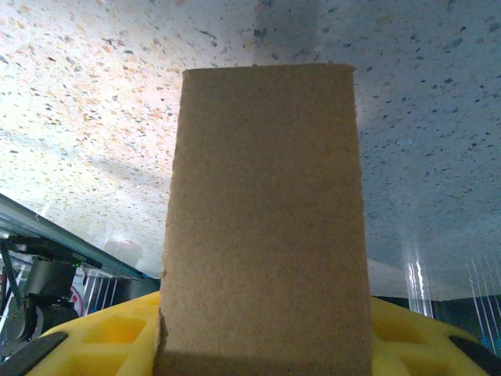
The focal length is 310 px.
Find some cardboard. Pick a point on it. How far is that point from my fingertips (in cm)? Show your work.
Where the fingertips would meet: at (254, 299), depth ≈ 9.3 cm
Cardboard: at (264, 293), depth ≈ 5.8 cm
Ahead = object depth - fingertip depth = 5.8 - 9.3 = -3.5 cm
Right of the fingertips ≈ 0.2 cm
Down from the fingertips ≈ -1.4 cm
Distance = √(ahead² + right² + down²) = √((-3.5)² + 0.2² + (-1.4)²) = 3.8 cm
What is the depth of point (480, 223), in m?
0.24
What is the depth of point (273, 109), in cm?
6.7
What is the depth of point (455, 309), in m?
0.69
